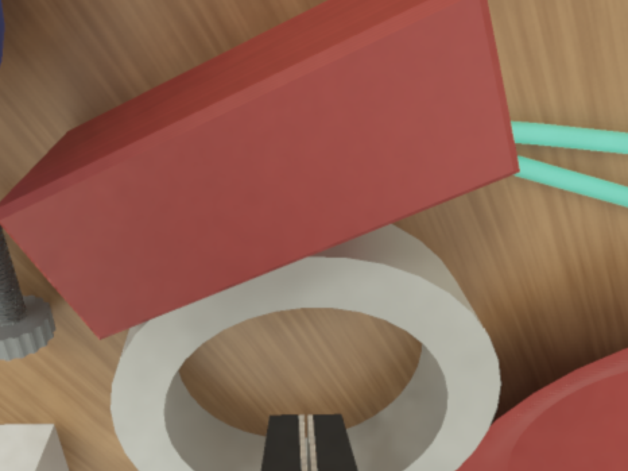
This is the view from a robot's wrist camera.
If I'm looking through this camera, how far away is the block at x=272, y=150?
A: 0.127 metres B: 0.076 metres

B

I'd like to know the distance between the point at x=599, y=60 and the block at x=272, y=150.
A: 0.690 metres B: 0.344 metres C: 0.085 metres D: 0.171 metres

C

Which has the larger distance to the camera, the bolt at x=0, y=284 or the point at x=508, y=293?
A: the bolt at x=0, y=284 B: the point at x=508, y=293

B

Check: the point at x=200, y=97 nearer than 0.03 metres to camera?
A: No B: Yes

A

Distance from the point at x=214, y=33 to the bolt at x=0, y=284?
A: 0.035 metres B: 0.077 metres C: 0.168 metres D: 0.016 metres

B

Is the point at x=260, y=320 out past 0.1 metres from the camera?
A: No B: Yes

B

